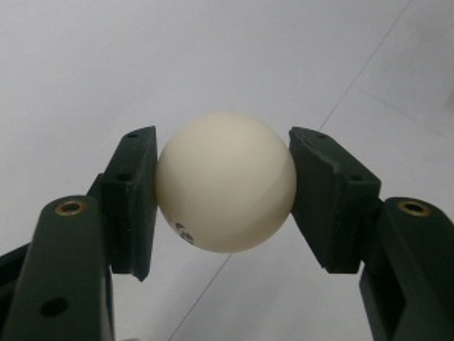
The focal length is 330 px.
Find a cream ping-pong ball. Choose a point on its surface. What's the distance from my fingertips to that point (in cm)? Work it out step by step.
Where the fingertips would meet: pixel (216, 169), depth ≈ 10.8 cm
Cream ping-pong ball: pixel (225, 184), depth ≈ 9.2 cm
Ahead = object depth − fingertip depth = 9.2 − 10.8 = -1.6 cm
Right of the fingertips ≈ 0.2 cm
Down from the fingertips ≈ 0.5 cm
Distance = √(ahead² + right² + down²) = √((-1.6)² + 0.2² + 0.5²) = 1.7 cm
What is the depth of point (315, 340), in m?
0.16
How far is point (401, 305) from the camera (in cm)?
7.2
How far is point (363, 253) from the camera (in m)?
0.09
